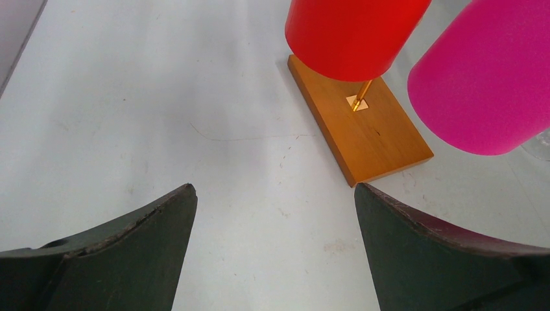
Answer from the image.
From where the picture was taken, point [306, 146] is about 0.361 m away.
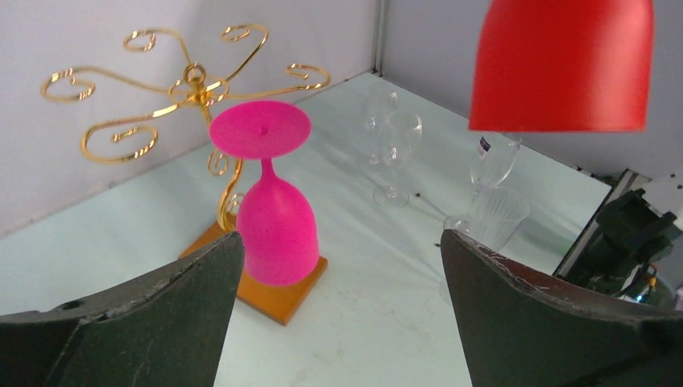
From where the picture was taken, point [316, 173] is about 0.729 m away.
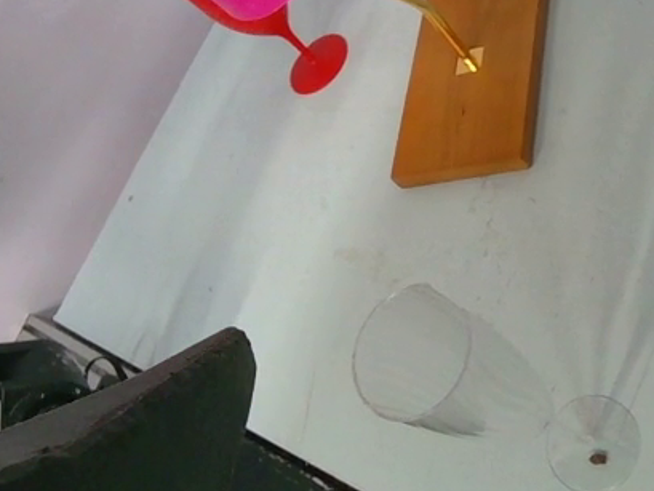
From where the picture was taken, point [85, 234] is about 0.919 m away.
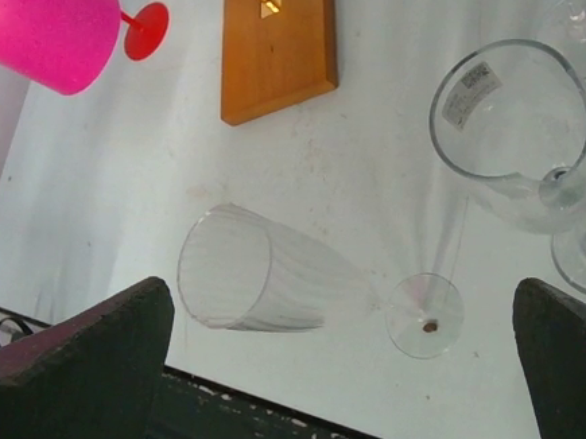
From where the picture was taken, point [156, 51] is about 0.679 m away.
